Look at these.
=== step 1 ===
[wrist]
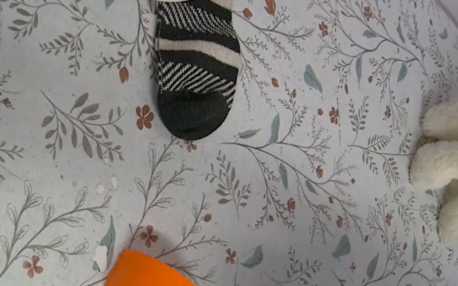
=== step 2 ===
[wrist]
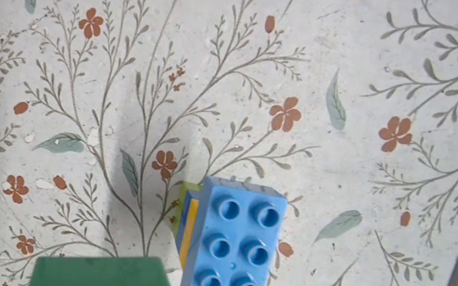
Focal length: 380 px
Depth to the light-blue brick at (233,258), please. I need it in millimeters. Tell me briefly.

I'd estimate 170 millimeters.

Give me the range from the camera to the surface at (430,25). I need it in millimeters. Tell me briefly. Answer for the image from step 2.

260 millimeters, roughly.

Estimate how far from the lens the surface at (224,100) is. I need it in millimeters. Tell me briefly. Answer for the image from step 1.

307 millimeters from the camera.

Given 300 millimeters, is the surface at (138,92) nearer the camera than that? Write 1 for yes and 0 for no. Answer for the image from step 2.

1

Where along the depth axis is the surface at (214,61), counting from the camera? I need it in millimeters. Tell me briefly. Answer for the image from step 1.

Roughly 304 millimeters.

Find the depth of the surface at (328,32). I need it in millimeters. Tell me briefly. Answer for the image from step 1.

Close to 442 millimeters.

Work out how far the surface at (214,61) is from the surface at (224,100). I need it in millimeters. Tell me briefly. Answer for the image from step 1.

It's about 28 millimeters.

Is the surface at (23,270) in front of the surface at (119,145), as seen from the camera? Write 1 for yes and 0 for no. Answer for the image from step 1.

1

